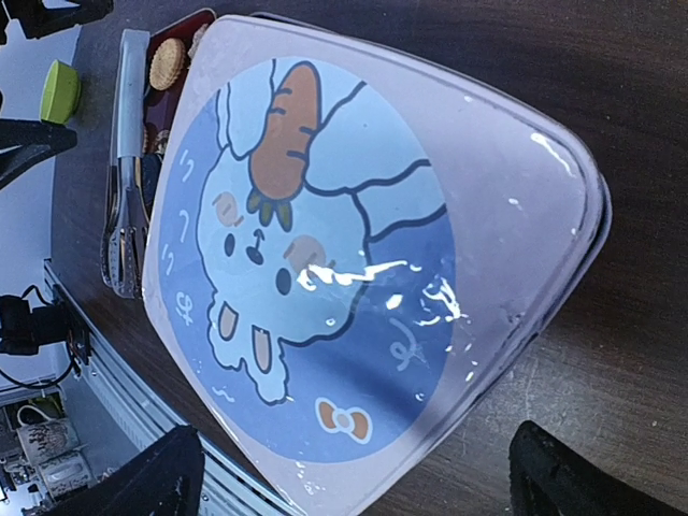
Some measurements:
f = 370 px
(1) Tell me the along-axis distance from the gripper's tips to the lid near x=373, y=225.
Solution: Roughly 3.6 cm ahead of the tips.
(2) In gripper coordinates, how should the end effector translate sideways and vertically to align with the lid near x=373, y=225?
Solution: It's 0.5 cm right and 5.3 cm up.
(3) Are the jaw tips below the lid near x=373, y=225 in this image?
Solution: Yes.
